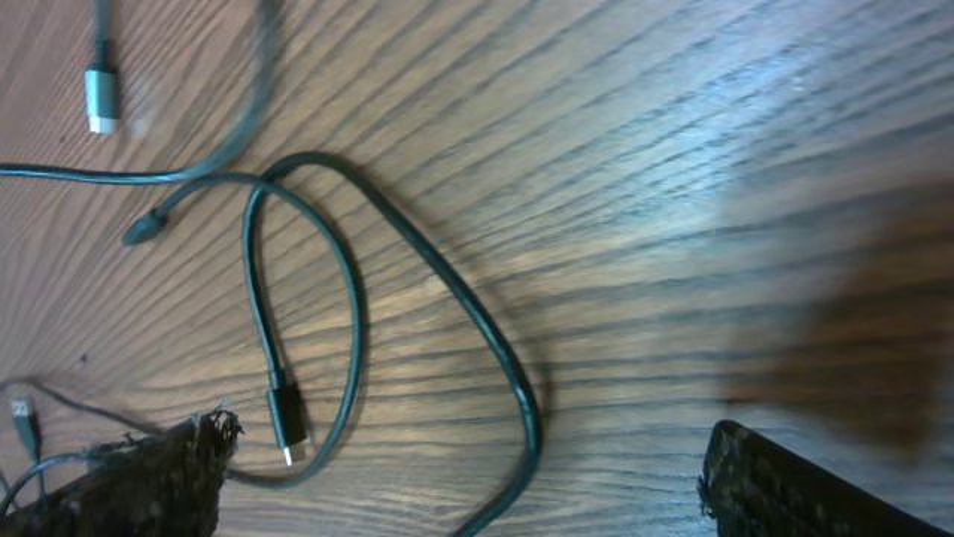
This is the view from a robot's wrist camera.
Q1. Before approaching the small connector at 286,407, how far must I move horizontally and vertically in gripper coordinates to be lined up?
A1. 7.4 cm to the left, 5.9 cm down

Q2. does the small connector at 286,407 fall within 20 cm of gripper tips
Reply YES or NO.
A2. YES

